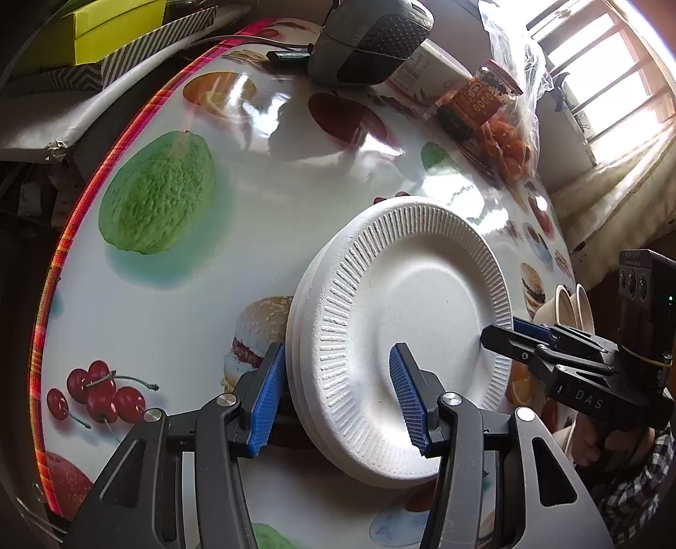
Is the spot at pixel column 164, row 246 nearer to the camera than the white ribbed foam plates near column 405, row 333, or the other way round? The spot at pixel column 164, row 246.
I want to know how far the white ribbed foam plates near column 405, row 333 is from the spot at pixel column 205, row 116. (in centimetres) 20.4 centimetres.
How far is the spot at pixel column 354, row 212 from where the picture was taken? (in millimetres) 173 millimetres.
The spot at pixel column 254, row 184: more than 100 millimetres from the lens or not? Yes.
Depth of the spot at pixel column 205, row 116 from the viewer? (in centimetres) 14.4 centimetres.
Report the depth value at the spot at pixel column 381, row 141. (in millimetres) 217 millimetres.
